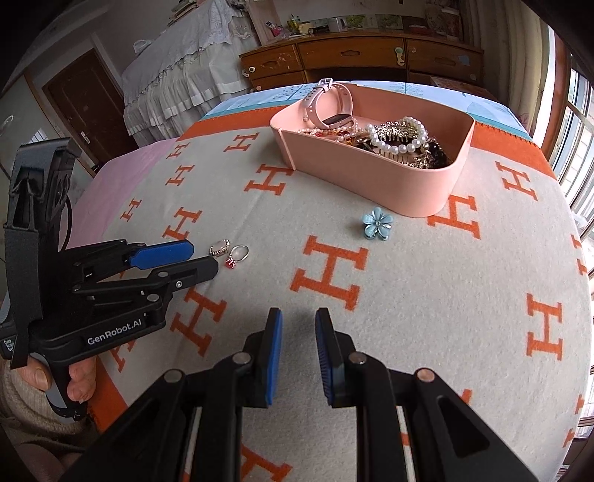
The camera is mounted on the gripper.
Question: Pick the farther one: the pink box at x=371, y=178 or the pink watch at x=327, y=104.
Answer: pink watch

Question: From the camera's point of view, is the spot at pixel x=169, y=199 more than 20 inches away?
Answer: no

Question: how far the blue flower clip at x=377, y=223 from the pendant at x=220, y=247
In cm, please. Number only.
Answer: 12.8

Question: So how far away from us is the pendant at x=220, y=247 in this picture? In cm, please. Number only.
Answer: 18.7

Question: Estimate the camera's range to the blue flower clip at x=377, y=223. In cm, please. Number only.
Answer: 14.5

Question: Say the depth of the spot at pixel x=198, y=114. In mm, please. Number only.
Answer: 1189

